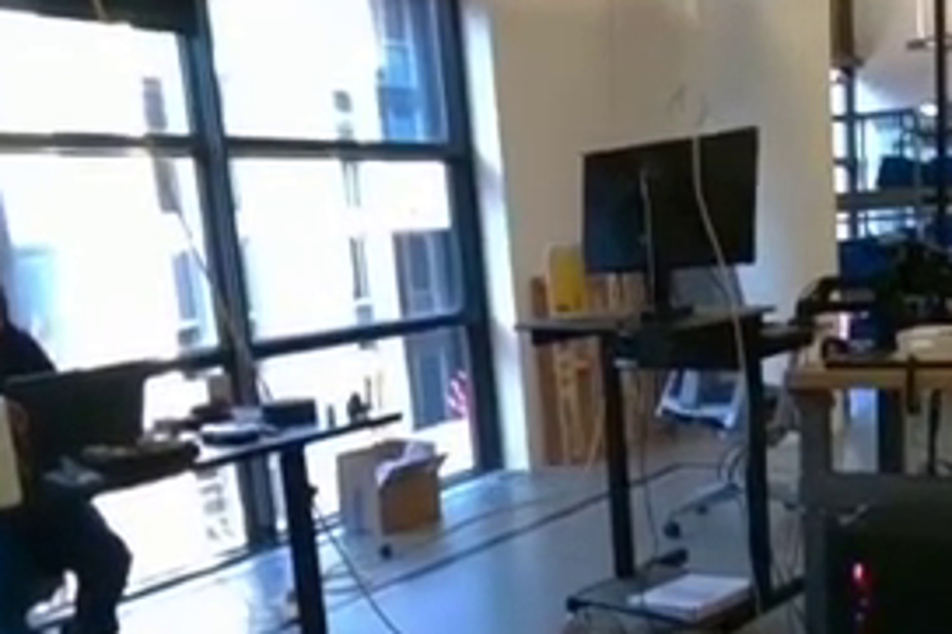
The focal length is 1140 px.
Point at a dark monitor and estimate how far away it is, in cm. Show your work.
Position in the image: (666, 187)
Edge pixels: (586, 218), (754, 218)
Apparent size = 754 - 586 = 168 px
True size ≈ 48.4 cm
Distance = focal length × true size / apparent size = 1140 × 48.4 / 168 = 328.4 cm
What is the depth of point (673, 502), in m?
4.362
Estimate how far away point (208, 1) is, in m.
4.317
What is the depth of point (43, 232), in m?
3.873
